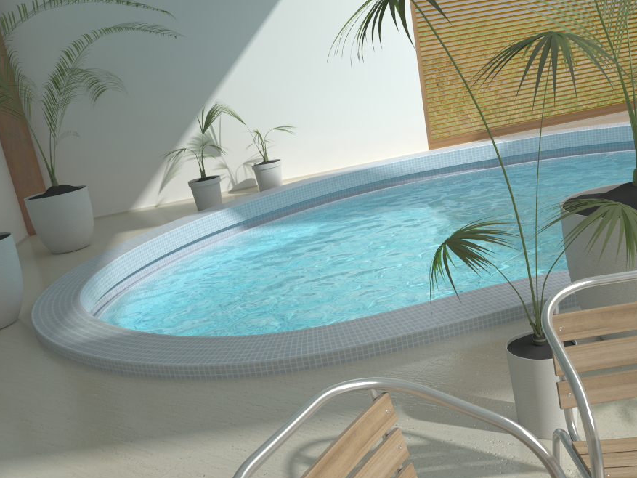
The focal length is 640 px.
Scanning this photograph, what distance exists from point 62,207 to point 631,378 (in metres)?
6.22

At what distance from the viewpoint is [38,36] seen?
8.31 metres

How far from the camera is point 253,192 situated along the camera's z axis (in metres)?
8.75

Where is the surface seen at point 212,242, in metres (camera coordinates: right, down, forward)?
(-1.21, 0.05, 7.38)

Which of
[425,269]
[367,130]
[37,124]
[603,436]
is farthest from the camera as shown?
[367,130]

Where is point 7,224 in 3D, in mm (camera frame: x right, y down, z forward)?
(-3758, -180, 7804)

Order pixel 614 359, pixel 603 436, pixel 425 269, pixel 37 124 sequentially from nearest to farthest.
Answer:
pixel 614 359 < pixel 603 436 < pixel 425 269 < pixel 37 124

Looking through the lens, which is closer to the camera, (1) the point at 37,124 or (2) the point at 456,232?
(2) the point at 456,232

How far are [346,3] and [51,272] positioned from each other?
17.6 feet

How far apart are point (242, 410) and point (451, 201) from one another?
4.96 metres

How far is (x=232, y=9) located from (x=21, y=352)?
5940 millimetres

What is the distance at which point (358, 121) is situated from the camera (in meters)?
9.29

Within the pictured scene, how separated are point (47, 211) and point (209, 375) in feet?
14.0

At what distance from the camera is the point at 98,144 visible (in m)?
8.73

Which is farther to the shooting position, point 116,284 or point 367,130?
point 367,130

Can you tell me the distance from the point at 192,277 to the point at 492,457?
4.33m

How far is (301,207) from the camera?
27.4ft

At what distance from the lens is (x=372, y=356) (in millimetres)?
3209

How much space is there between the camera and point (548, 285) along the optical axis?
11.5ft

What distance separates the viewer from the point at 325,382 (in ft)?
9.97

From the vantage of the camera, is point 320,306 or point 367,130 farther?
point 367,130

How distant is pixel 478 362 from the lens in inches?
117

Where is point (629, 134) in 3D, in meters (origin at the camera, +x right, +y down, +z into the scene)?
(4.02, -1.36, 8.32)
